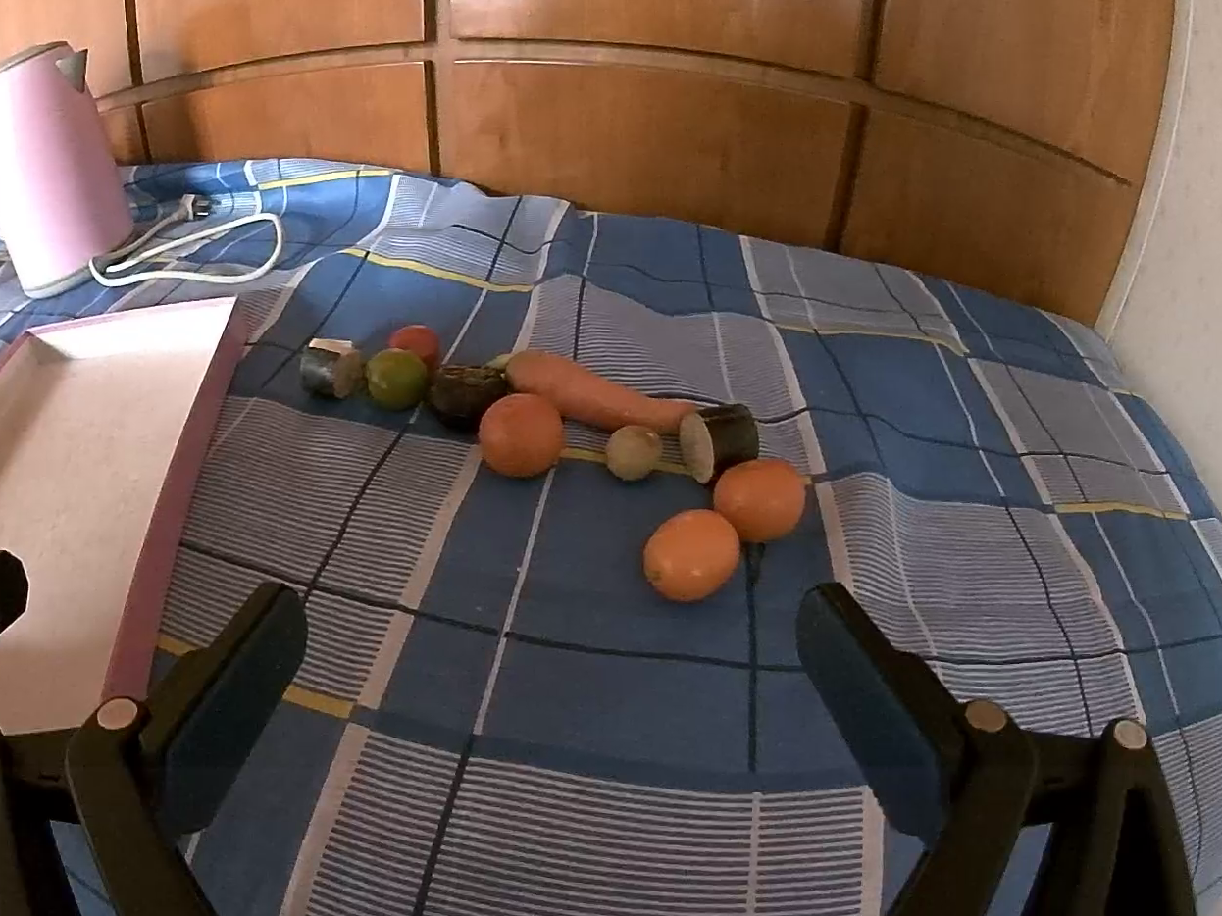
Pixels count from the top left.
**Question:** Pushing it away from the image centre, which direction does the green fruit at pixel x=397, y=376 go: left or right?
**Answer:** Left

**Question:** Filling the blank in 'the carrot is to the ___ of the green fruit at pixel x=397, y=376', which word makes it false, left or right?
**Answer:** Left

